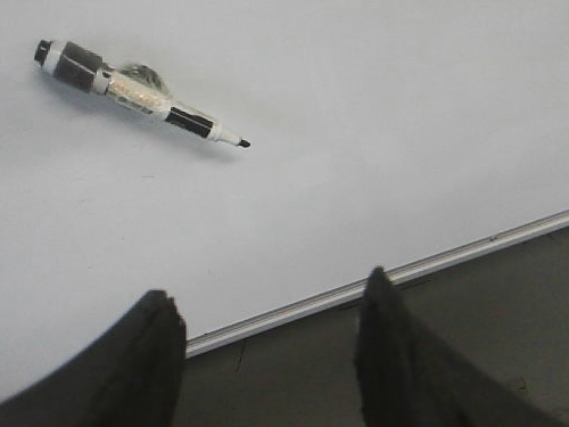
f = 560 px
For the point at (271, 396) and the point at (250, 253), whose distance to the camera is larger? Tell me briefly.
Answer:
Looks like the point at (271, 396).
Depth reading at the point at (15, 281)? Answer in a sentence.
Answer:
Its depth is about 39.6 cm.
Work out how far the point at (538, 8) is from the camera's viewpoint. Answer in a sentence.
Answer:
Its depth is about 39.8 cm.
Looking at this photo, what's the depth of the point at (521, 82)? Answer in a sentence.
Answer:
It's about 42.5 cm away.
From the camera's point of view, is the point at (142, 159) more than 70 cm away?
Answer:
no
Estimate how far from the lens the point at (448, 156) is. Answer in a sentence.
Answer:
Its depth is about 44.2 cm.
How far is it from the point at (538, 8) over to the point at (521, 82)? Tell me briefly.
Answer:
About 5.3 cm.
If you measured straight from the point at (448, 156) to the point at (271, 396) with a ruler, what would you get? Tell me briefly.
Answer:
Close to 82.3 cm.
